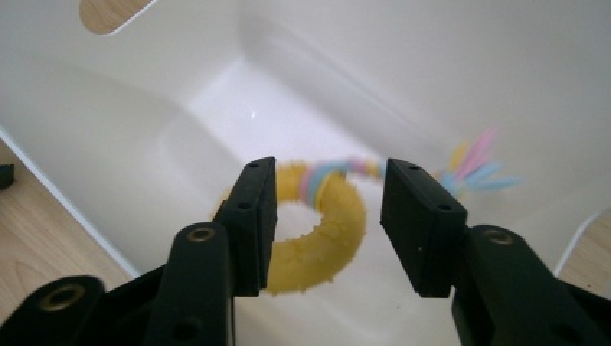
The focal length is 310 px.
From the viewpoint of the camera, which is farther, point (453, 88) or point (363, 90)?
point (363, 90)

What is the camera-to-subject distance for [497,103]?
187 mm

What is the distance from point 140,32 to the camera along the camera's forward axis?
0.607 ft

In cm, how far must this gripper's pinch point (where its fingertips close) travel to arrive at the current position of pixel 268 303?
13.3

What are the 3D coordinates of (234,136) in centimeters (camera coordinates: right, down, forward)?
(-5.5, -3.0, 24.8)

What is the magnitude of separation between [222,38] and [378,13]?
11.7 cm

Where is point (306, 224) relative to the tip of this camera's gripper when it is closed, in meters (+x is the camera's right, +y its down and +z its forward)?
(-0.008, 0.029, 0.119)

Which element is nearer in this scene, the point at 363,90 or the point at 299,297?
the point at 299,297

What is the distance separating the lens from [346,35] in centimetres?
22.9

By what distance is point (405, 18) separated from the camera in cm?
18.8

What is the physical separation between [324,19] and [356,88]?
2.27 inches

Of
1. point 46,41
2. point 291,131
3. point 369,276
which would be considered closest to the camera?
point 46,41

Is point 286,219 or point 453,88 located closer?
point 453,88

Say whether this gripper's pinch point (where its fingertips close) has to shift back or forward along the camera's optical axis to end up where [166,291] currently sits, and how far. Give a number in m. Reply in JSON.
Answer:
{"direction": "back", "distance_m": 0.058}

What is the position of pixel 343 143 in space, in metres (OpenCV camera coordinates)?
(0.031, -0.024, 0.247)

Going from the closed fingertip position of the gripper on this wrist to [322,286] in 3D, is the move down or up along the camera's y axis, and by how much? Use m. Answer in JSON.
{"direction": "down", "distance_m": 0.071}

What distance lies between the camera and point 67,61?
0.161m

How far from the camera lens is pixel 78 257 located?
22.2 cm

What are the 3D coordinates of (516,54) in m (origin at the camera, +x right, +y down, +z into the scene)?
(0.110, -0.062, 0.160)

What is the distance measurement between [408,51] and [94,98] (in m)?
0.196

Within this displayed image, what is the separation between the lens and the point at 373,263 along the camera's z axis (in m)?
0.227

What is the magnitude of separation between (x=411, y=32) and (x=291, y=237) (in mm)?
158

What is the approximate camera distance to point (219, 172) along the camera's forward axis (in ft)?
0.785

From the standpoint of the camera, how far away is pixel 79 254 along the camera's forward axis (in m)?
0.223

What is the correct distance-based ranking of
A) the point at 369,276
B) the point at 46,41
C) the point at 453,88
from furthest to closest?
the point at 369,276, the point at 453,88, the point at 46,41

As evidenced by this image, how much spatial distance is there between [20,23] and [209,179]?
5.26 inches

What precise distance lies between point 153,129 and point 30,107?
9.3 centimetres
